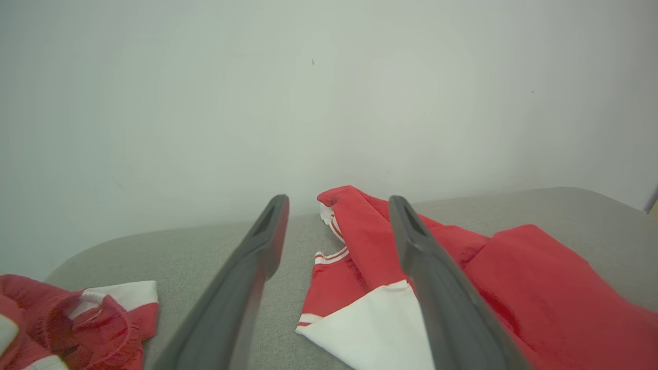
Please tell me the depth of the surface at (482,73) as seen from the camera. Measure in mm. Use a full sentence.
Looking through the camera, the surface at (482,73) is about 570mm away.
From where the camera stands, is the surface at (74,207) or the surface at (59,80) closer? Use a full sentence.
Looking at the surface at (74,207) and the surface at (59,80), the camera sits closer to the surface at (59,80).
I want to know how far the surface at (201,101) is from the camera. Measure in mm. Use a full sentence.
The surface at (201,101) has a depth from the camera of 464mm.
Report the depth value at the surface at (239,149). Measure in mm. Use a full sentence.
The surface at (239,149) has a depth from the camera of 515mm.
